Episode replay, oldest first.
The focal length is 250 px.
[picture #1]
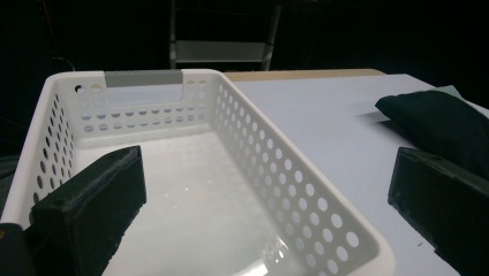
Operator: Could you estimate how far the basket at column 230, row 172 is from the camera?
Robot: 273mm
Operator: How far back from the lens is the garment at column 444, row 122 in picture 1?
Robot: 355mm
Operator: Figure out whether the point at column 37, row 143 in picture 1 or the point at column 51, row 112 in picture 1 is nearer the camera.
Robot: the point at column 37, row 143 in picture 1
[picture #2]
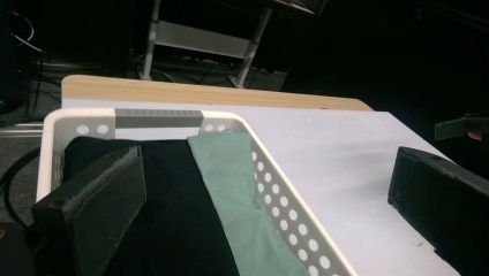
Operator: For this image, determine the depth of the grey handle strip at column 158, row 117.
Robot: 229mm
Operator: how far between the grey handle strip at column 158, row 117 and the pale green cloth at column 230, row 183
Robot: 90mm
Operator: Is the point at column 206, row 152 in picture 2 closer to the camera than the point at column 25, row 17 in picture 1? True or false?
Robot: true
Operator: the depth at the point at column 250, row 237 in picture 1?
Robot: 213mm
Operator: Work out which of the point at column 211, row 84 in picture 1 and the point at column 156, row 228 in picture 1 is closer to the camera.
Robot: the point at column 156, row 228 in picture 1
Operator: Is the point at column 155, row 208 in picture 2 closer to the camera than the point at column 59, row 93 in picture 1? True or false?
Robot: true
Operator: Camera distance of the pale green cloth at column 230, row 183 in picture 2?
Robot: 210mm
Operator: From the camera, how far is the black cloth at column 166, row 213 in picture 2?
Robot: 171mm
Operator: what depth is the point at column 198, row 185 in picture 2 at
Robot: 186mm
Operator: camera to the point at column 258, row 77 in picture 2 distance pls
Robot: 2436mm
